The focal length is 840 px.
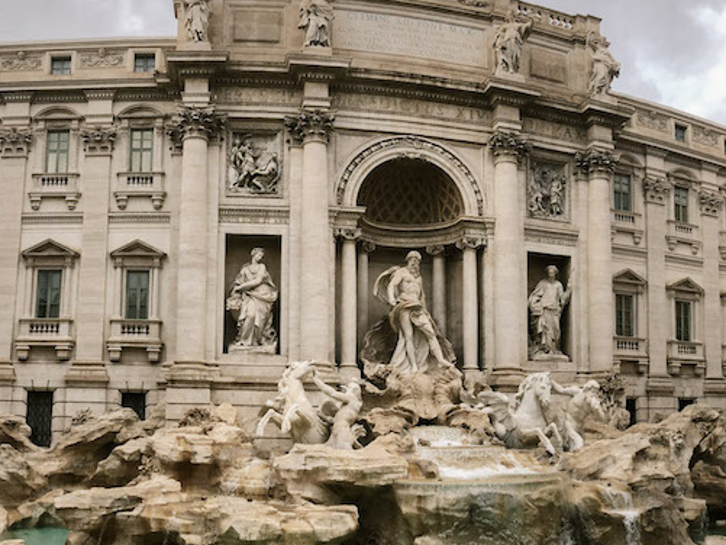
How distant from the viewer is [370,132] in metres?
25.5

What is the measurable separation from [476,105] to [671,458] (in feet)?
40.2

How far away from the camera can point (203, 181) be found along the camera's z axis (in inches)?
959

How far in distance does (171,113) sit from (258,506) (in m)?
14.1

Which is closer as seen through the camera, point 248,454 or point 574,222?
point 248,454

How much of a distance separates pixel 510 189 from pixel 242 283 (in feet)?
28.5

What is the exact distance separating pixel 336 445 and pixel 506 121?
11953 millimetres

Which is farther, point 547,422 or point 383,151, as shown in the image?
point 383,151

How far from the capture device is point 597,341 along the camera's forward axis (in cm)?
2684

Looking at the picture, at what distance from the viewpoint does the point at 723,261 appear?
1250 inches

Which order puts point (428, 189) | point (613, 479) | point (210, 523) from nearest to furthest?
point (210, 523) < point (613, 479) < point (428, 189)

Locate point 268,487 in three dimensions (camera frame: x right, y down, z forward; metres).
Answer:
(-1.85, 4.25, 16.98)

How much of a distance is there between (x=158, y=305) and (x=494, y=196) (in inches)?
418

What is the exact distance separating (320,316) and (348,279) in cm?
164

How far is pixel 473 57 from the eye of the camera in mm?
26736

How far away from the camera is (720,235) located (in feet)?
105

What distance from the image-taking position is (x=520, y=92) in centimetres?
2579

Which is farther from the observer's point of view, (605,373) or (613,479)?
(605,373)

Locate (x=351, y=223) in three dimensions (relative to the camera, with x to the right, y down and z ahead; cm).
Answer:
(-33, -143, 2479)

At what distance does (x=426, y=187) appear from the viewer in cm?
2716

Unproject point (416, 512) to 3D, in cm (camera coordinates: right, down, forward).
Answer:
(103, 454, 1614)

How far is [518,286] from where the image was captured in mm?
25727

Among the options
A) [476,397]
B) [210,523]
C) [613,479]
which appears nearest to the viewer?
[210,523]
